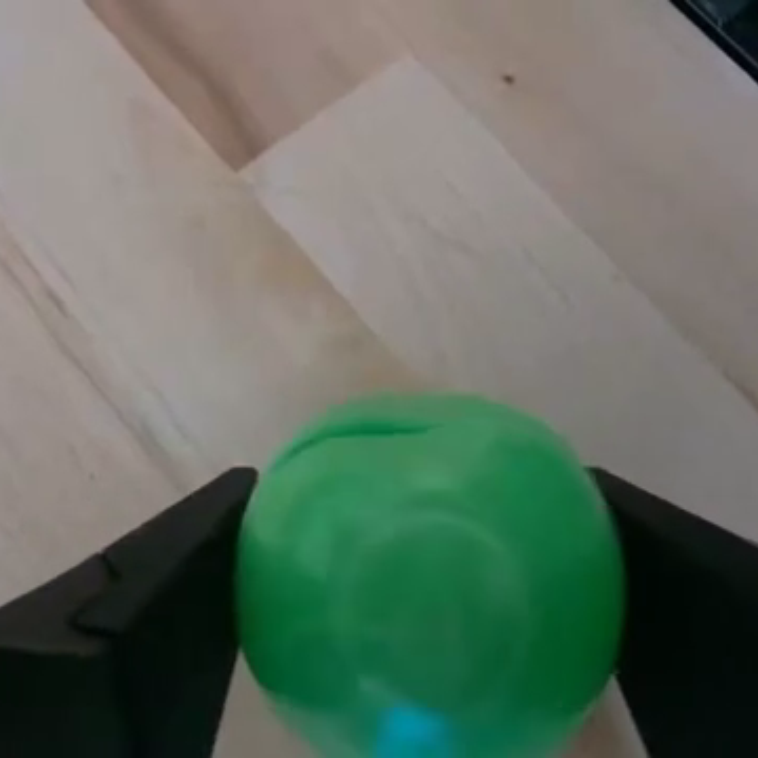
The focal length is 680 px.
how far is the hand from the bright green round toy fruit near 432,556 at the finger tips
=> 4.0 cm.
